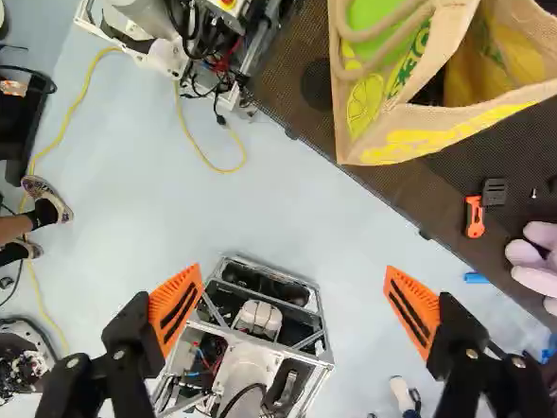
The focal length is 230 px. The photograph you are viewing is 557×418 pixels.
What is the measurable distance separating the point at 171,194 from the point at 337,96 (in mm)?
1018

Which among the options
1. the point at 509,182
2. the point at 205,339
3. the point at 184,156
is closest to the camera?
the point at 509,182

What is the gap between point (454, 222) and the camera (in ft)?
1.69

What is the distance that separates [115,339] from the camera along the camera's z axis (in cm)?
10.6

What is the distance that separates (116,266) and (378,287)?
152.3 centimetres

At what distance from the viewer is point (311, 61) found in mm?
460

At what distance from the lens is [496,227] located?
0.51 m

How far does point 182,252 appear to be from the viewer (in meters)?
1.29

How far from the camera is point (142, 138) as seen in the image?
115.1 centimetres

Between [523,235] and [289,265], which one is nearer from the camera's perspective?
[523,235]

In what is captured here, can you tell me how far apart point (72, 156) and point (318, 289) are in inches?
56.89

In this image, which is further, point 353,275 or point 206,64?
point 353,275

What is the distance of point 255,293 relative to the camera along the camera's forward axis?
3.086ft

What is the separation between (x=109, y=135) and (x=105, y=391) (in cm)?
135.2

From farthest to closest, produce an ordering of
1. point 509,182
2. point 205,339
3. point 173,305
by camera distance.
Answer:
point 205,339 → point 509,182 → point 173,305

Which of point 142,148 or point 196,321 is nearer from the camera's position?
point 196,321

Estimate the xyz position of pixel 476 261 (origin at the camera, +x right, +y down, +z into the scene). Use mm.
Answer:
(503, 134, 532)

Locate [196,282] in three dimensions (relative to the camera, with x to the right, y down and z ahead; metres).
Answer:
(-0.060, 0.054, 0.167)

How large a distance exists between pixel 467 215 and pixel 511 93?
0.44 metres

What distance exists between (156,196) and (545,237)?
146.0cm

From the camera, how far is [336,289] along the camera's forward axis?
1.30 m

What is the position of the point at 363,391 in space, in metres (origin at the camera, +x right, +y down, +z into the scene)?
(0.600, 1.289, 1.482)

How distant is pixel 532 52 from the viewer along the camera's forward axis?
0.19 meters
